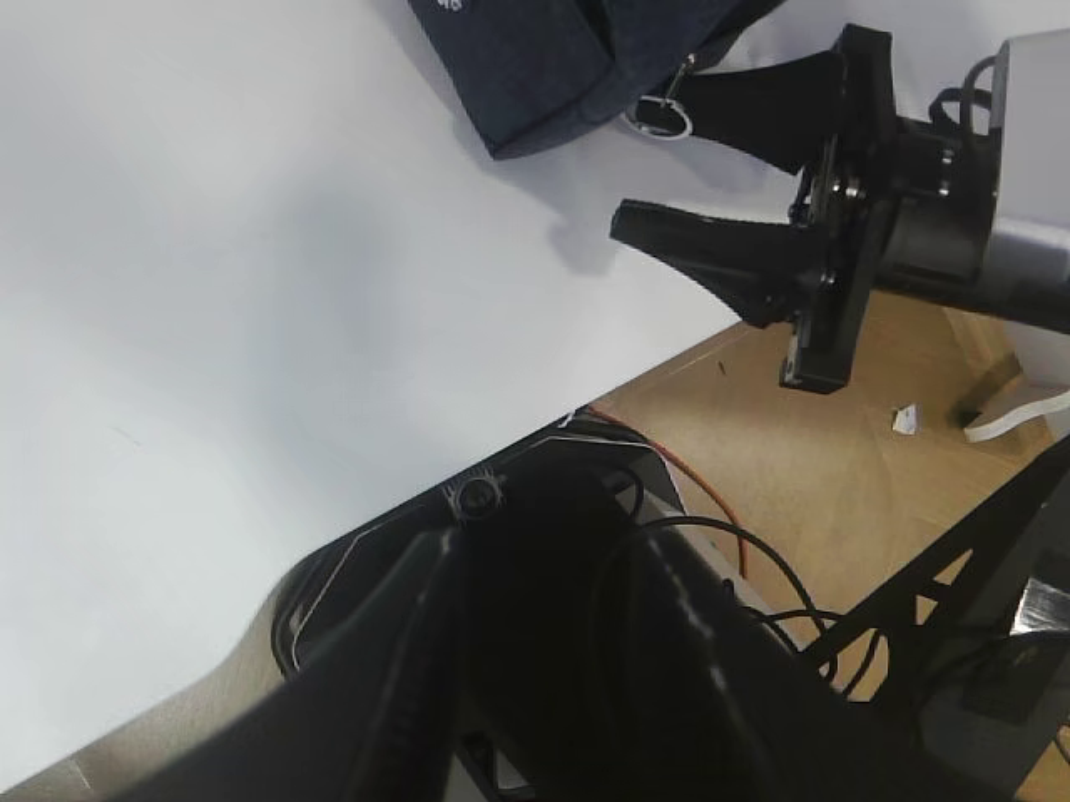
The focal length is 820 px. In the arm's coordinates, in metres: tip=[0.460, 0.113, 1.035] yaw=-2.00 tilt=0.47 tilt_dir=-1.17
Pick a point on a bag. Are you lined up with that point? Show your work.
Bag: pixel (544, 71)
Spot straight below the gripper: (349, 428)
Gap right in the image ≈ 0.064 m
Gap up in the image ≈ 0.143 m
Image right, in the arm's axes = (cos(yaw), sin(yaw)) = (cos(-2.00), sin(-2.00)) = (-0.416, -0.909)
Image up, in the arm's axes = (-sin(yaw), cos(yaw)) = (0.909, -0.416)
Move = gap right × image right + gap up × image up = 0.064 × (-0.416, -0.909) + 0.143 × (0.909, -0.416) = (0.103, -0.118) m
New position = tip + move = (0.460, 0.113) + (0.103, -0.118) = (0.563, -0.005) m
Length of the move = √(0.103² + (-0.118)²) = 0.157 m
Lined up (within 0.02 m)? 0.157 ≥ 0.02, so no
